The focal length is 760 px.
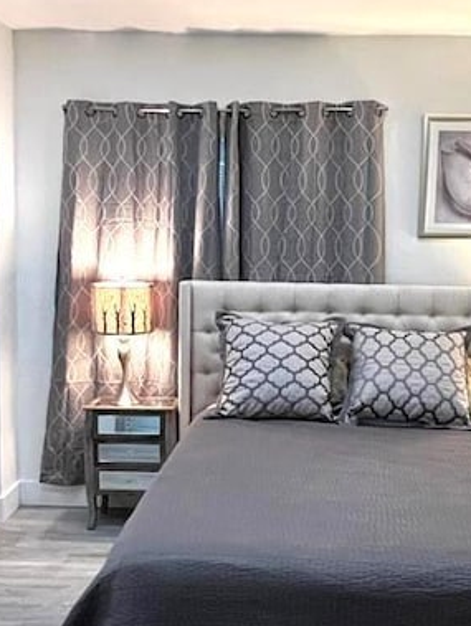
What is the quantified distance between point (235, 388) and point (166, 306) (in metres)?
0.83

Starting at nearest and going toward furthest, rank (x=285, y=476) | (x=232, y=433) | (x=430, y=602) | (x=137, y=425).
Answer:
(x=430, y=602) → (x=285, y=476) → (x=232, y=433) → (x=137, y=425)

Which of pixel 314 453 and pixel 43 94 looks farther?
pixel 43 94

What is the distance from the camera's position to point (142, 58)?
3.94m

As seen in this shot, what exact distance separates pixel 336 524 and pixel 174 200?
2293mm

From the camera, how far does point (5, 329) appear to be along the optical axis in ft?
13.1

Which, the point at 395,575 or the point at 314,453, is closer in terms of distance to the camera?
the point at 395,575

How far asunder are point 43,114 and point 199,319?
134cm

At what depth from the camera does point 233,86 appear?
12.9 ft

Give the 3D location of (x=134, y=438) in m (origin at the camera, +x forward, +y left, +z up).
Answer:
(3.80, 0.50, -0.63)

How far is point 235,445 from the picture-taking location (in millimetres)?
2819

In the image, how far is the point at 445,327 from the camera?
3.65 meters

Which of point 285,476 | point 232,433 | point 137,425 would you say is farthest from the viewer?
point 137,425

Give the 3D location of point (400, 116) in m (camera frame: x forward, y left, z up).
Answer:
(3.87, -0.84, 0.99)

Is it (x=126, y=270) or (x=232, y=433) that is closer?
(x=232, y=433)

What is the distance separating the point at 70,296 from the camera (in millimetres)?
3972

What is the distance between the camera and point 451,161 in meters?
3.84

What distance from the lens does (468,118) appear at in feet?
12.5

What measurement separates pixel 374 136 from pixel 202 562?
8.55 feet

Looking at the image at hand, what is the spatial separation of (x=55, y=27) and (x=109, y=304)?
144 centimetres

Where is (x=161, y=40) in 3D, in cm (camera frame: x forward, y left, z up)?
(393, 37, 138)

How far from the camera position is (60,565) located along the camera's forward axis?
3438 millimetres

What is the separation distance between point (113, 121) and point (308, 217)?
1.10m
